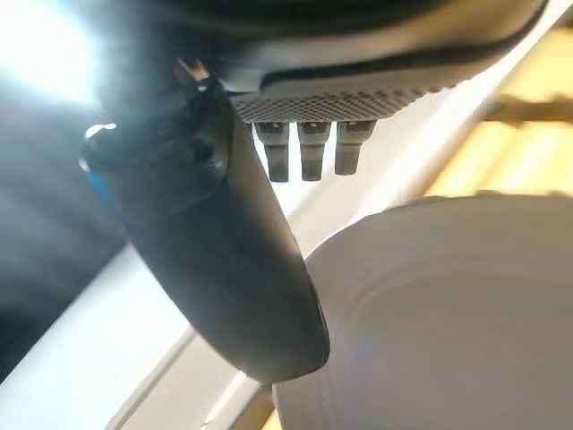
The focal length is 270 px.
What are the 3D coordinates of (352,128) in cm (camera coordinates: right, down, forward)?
(3.0, -4.4, 12.5)

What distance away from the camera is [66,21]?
40 mm

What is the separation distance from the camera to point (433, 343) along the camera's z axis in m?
0.163

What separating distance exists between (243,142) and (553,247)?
17.3cm

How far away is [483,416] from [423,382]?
32 millimetres

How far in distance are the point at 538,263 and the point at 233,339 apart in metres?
0.167

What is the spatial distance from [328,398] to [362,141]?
162 mm

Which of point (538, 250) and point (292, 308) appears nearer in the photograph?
point (292, 308)

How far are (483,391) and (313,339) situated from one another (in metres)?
0.131

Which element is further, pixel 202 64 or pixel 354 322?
pixel 354 322

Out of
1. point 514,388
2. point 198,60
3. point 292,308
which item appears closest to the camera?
point 198,60

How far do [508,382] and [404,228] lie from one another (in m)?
0.097

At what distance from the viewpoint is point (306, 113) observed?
3.07 inches

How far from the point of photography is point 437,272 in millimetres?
164

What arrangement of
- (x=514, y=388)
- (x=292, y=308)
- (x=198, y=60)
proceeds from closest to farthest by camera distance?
(x=198, y=60) < (x=292, y=308) < (x=514, y=388)

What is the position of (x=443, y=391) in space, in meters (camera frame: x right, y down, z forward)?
(0.091, 0.096, 0.156)

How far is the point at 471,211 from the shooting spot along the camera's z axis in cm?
15.5

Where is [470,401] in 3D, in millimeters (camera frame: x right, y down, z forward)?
(102, 98, 150)

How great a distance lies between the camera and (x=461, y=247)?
0.514 feet

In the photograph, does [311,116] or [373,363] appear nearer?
[311,116]

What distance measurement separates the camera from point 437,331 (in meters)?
0.164

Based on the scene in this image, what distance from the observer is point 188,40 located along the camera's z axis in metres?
0.045

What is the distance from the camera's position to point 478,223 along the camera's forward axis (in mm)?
153
